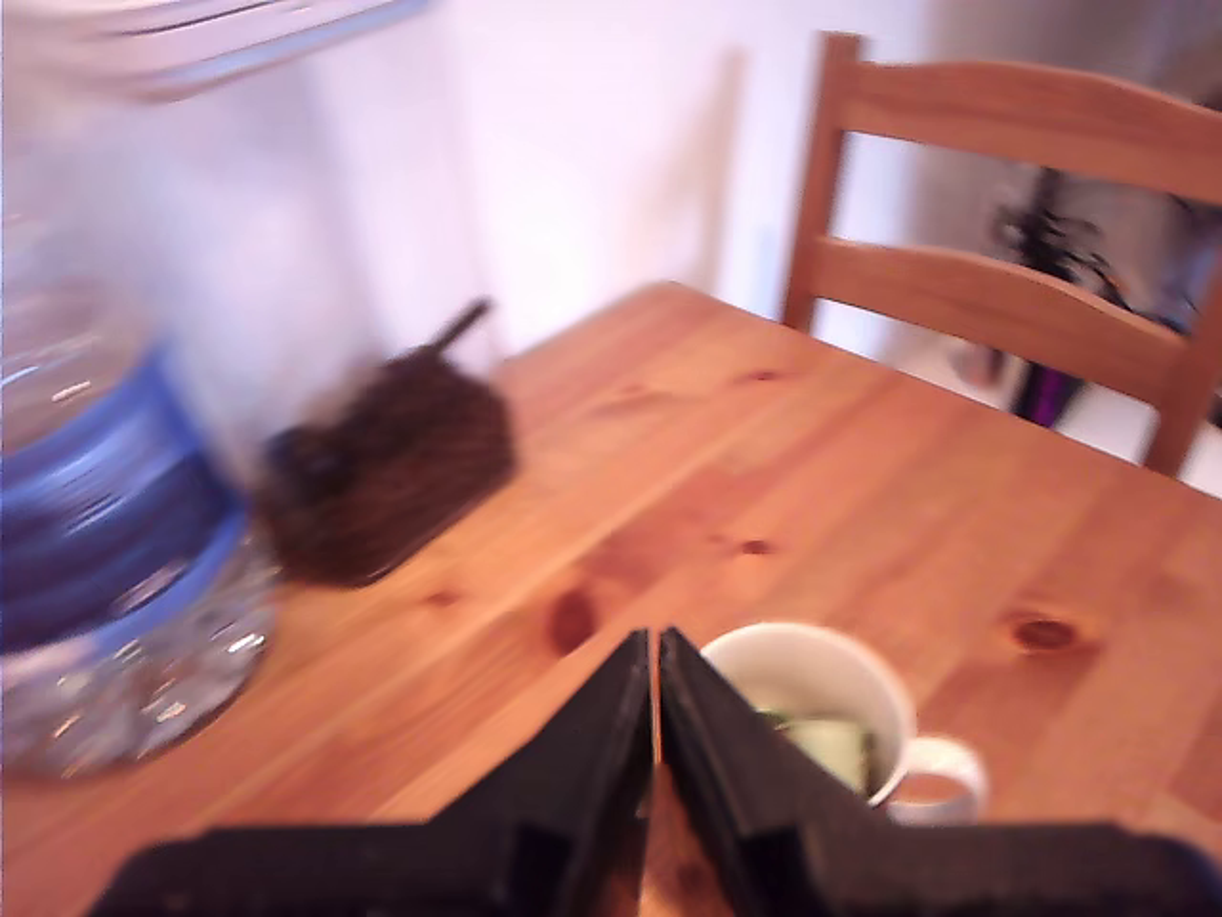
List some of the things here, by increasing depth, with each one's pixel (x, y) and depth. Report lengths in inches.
- green object: [839, 746]; 12.3 in
- large clear water bottle: [134, 577]; 13.3 in
- white mug: [791, 667]; 13.4 in
- wooden chair: [1060, 119]; 21.6 in

